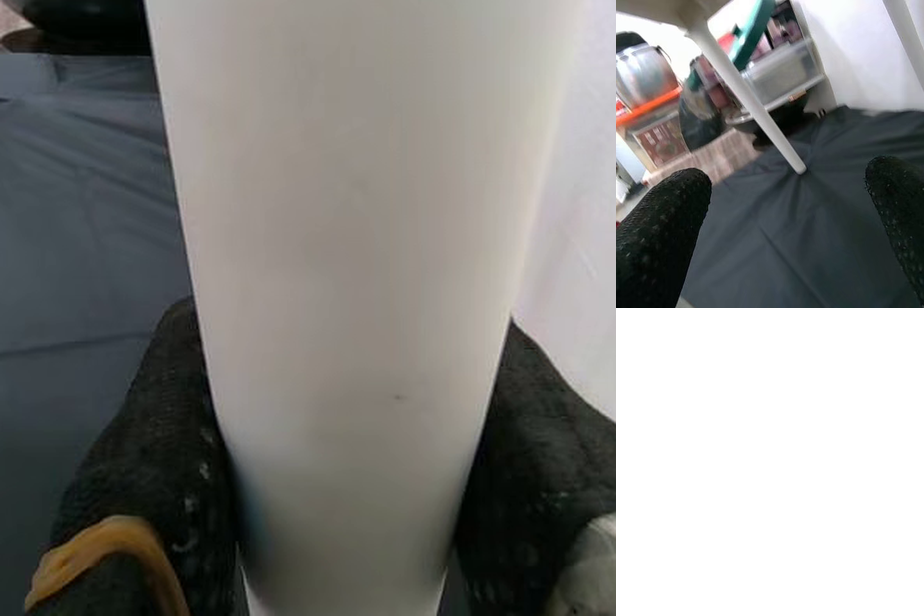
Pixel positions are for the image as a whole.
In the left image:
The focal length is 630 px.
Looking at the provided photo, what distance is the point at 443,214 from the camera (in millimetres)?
53

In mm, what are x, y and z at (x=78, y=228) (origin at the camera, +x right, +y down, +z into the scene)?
(-147, -51, 399)

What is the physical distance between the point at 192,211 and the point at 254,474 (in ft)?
0.092

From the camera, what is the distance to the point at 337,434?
59 mm

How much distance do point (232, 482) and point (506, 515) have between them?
0.028 m

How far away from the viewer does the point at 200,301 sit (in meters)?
0.061

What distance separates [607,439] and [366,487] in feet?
0.077

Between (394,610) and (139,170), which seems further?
(139,170)

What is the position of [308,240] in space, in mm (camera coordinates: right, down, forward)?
(0, -5, 53)

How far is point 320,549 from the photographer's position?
0.225 ft

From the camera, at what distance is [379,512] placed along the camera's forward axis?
6.4 centimetres

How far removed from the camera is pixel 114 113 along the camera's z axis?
55.6cm

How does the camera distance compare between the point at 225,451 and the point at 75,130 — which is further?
the point at 75,130

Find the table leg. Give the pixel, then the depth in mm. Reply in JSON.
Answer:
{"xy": [361, 231], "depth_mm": 52}

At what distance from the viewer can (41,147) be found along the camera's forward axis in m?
0.481

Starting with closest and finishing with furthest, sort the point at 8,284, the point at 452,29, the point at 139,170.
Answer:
1. the point at 452,29
2. the point at 8,284
3. the point at 139,170

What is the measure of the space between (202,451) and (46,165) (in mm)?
451

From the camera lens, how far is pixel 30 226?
1.282ft
